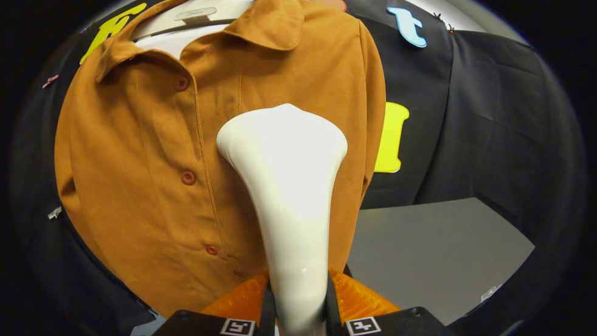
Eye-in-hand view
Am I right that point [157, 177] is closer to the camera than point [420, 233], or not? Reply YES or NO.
YES
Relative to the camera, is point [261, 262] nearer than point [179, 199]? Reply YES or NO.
NO
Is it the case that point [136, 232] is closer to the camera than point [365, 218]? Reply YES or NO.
YES
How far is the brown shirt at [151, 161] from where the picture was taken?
15.0 centimeters
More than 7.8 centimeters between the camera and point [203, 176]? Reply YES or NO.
YES
